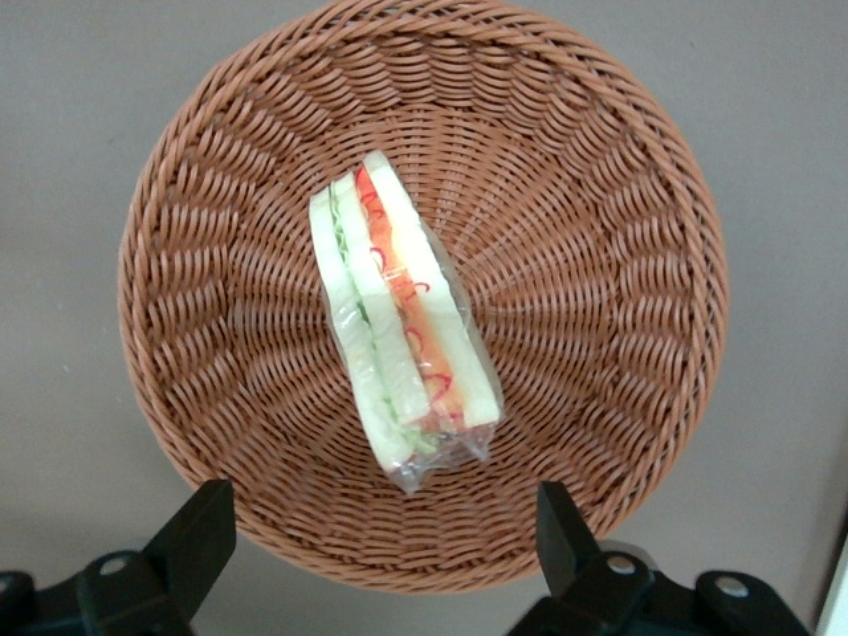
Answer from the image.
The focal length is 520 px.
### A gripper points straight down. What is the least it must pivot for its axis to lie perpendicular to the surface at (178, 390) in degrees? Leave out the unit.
60

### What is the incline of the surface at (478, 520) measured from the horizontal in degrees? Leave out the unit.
56

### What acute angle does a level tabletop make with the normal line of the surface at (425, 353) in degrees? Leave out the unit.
52

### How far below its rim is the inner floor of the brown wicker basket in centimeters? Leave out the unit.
4

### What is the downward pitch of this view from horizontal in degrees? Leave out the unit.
80

